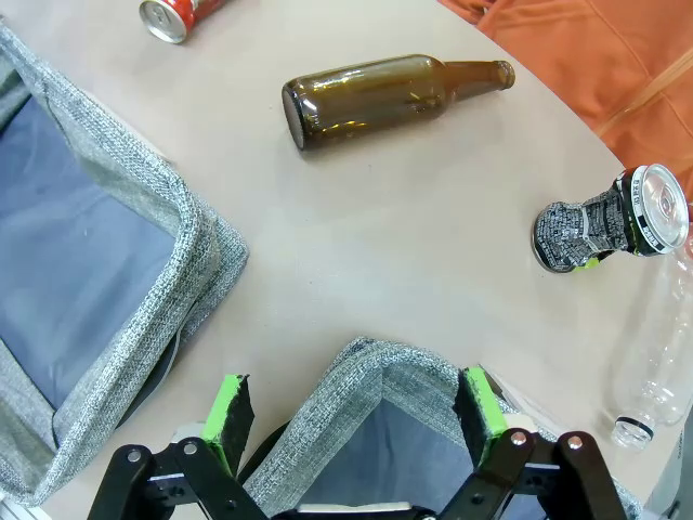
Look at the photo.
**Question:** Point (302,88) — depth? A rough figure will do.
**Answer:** 235 millimetres

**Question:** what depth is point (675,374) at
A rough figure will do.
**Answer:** 308 millimetres

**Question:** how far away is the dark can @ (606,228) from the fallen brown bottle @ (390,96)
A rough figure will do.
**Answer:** 172 millimetres

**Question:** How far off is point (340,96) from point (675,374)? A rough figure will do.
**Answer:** 432 millimetres

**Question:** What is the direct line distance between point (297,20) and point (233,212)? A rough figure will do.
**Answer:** 190 millimetres

